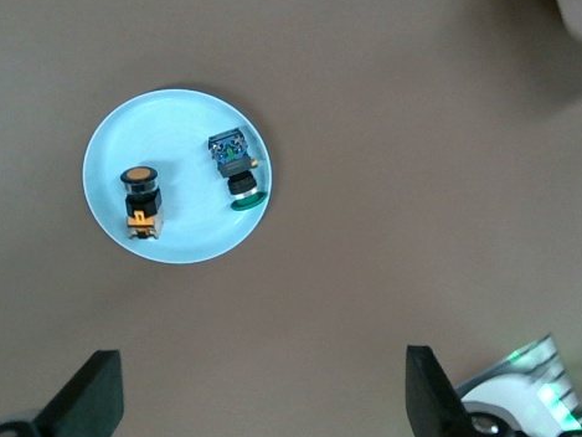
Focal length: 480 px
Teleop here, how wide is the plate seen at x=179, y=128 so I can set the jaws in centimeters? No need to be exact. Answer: 19
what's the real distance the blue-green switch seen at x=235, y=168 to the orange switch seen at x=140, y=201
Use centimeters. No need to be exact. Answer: 10
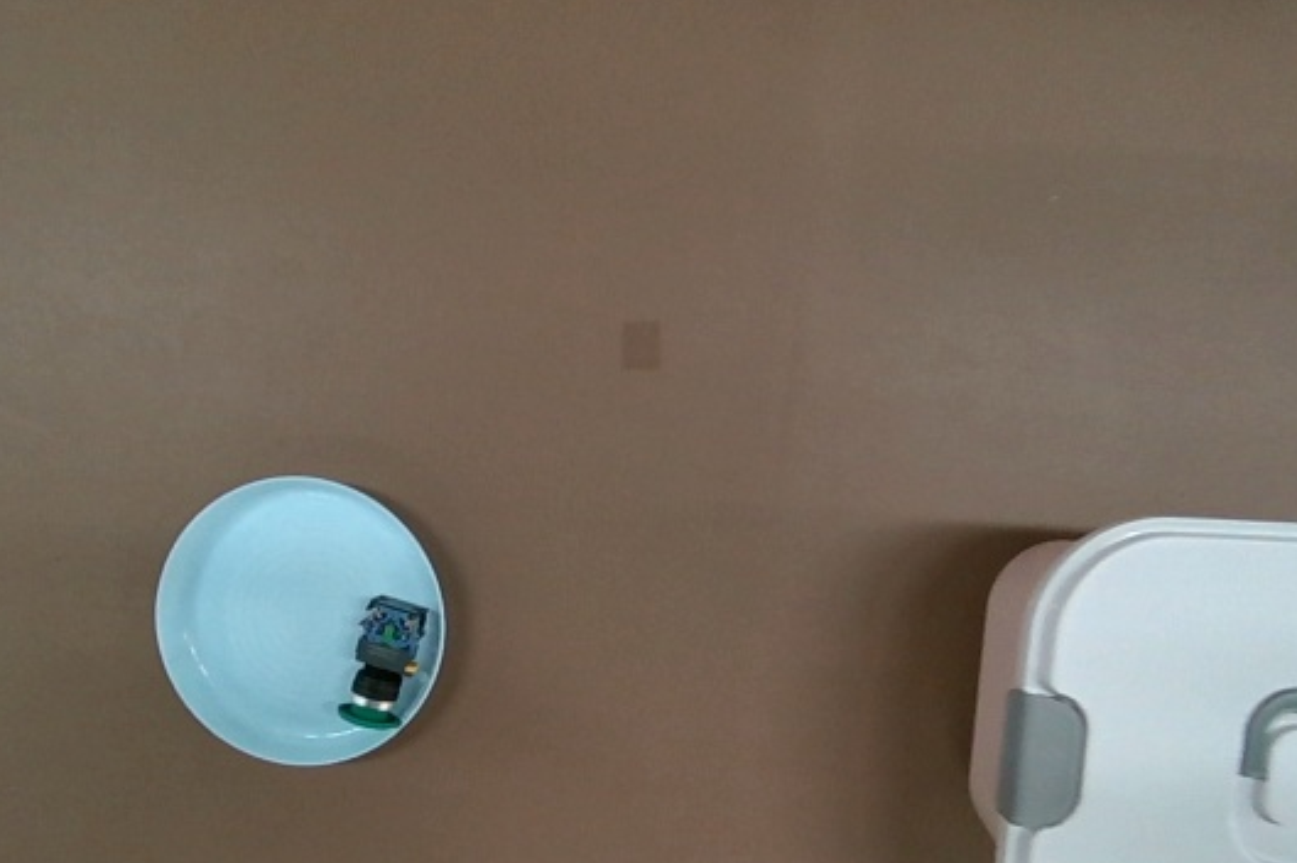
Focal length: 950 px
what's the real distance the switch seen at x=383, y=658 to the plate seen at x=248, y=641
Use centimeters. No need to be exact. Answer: 10
